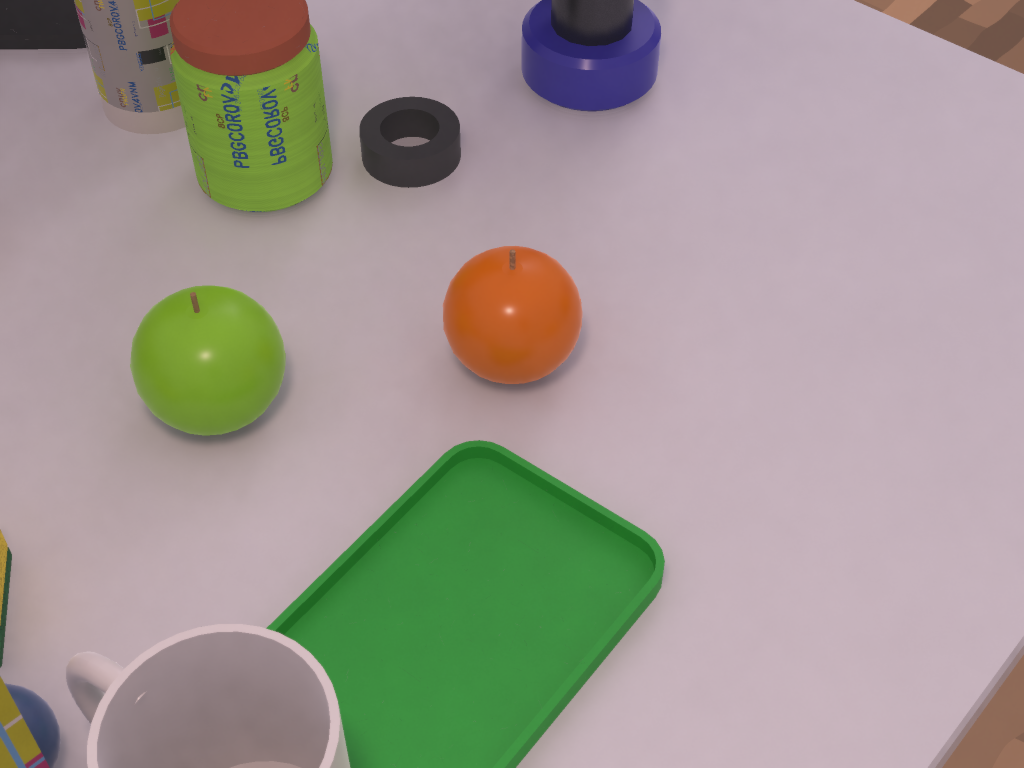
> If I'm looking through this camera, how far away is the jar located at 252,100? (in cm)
I'd estimate 67.6 cm.
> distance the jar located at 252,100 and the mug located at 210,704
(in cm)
About 31.2 cm apart.
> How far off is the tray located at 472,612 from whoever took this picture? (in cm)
Approximately 57.0 cm.
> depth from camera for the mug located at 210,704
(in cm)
Looks like 48.9 cm.
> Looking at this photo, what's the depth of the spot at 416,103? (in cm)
It's about 76.7 cm away.
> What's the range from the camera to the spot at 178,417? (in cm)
Its depth is about 60.4 cm.
